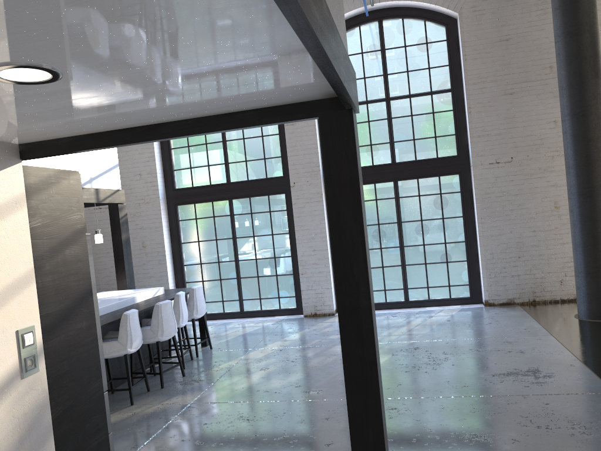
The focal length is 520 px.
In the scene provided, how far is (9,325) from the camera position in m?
2.67

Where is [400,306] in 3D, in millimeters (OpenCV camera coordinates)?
(1730, 1256, 8999)

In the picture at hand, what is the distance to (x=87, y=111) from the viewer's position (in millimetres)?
2273

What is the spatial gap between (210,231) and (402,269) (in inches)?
141

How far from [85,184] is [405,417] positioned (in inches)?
192

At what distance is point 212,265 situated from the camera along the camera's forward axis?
9756mm

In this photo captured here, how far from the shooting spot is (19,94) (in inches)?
75.8

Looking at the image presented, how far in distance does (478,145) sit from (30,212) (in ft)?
23.2

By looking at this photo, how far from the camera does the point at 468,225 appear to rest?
8704 mm

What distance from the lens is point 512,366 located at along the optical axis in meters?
5.34

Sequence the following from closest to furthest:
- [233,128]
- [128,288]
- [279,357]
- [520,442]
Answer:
[233,128], [520,442], [279,357], [128,288]

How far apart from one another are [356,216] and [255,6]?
1.19 metres

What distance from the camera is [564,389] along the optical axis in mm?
4566

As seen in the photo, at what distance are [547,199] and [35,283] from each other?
7.58 metres

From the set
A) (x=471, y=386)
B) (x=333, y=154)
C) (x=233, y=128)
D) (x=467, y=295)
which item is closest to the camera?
(x=333, y=154)

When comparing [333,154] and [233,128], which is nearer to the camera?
[333,154]

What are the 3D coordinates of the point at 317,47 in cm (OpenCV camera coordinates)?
(5, -52, 147)

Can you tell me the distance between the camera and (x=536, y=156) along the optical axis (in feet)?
26.9

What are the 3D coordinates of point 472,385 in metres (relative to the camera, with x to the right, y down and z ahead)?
(1.62, 1.43, 4.90)

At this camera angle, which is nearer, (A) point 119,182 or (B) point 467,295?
(A) point 119,182

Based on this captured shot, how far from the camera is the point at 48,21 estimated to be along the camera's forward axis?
1315 millimetres

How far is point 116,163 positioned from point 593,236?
21.6 ft

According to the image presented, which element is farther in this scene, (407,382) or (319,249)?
(319,249)
